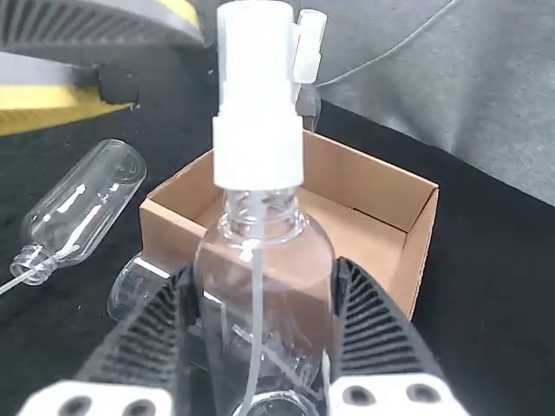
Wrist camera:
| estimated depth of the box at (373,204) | 12.9 inches |
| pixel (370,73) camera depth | 17.5 inches |
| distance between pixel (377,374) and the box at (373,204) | 10.0 inches |
